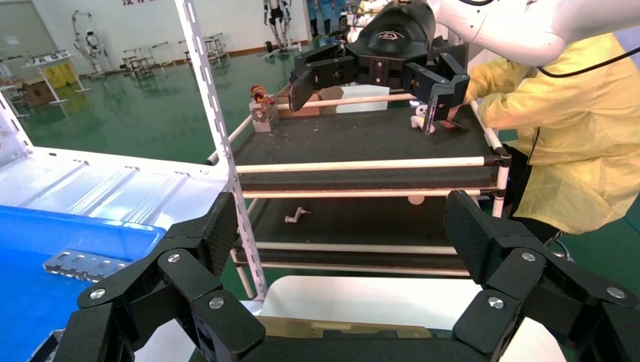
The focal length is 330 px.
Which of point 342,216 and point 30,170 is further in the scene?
point 342,216

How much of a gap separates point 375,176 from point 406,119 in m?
0.486

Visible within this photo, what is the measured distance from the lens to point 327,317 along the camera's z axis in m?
0.706

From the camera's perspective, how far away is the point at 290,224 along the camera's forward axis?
5.016ft

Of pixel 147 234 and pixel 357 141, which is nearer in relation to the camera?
pixel 147 234

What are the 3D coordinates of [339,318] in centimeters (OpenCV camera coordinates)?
(3.9, 28.8, 70.4)

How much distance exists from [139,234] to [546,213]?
1.217 m

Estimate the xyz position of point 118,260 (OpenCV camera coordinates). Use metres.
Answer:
(-0.287, 0.107, 0.461)

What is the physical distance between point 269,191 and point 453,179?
25.44 inches

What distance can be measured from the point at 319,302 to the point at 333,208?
885 millimetres

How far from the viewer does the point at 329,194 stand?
1.187 metres

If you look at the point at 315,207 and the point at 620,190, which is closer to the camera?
the point at 620,190

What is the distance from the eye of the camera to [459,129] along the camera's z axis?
1.292 metres

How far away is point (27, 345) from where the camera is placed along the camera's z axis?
1.213 feet

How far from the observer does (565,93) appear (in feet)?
2.897

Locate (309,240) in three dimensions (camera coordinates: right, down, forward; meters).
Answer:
(-0.051, 0.243, 1.428)

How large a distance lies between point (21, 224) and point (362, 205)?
1.309 m

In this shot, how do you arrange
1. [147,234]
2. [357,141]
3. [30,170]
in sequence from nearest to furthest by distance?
[147,234] < [30,170] < [357,141]

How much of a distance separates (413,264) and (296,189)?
56.2 centimetres

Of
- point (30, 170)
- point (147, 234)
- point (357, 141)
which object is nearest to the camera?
point (147, 234)

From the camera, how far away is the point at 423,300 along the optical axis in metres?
0.747

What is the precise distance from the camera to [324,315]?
710 millimetres

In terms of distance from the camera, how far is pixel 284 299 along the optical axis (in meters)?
0.748
